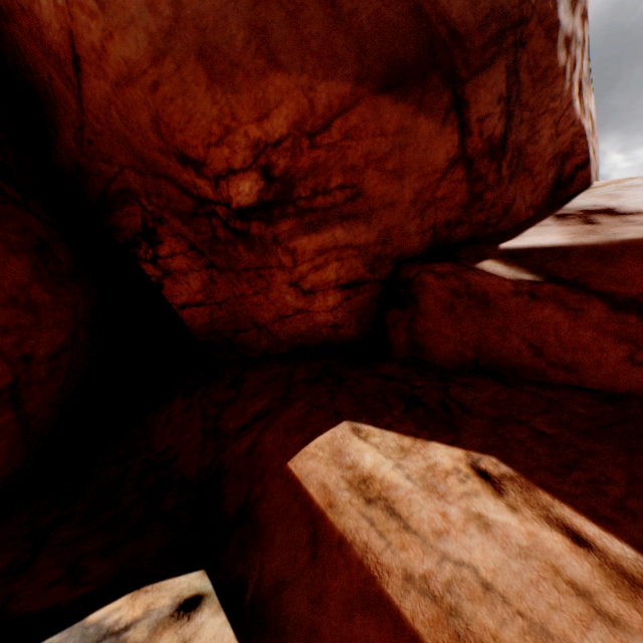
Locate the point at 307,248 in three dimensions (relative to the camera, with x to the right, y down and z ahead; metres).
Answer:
(-0.22, -1.20, 5.29)

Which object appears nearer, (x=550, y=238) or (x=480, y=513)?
(x=480, y=513)

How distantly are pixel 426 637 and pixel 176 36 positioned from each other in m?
6.77

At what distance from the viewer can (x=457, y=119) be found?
4.94 m

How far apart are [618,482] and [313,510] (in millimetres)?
3096

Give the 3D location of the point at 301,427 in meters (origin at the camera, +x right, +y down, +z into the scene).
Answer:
(-0.27, 1.46, 4.43)

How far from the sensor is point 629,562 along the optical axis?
2.69m

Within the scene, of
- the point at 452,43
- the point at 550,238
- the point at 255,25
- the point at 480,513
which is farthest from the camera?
the point at 550,238

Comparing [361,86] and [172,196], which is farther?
[172,196]

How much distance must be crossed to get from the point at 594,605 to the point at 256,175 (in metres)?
5.79

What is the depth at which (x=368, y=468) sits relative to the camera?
12.3ft

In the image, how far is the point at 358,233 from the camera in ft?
17.7

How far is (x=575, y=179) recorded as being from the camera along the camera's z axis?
682 cm

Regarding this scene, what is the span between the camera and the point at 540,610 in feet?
8.41

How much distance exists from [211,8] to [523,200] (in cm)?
600

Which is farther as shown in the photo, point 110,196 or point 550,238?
point 110,196

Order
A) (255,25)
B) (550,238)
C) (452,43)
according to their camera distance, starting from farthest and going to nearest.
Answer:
(550,238) → (452,43) → (255,25)

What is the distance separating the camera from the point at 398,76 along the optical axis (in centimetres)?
445

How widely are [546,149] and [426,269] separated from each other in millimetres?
3666

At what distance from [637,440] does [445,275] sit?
9.96ft

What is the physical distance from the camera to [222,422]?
5.45m

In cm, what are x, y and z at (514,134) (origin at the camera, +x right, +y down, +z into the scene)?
(343, -332, 570)

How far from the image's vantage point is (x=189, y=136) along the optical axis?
448 centimetres
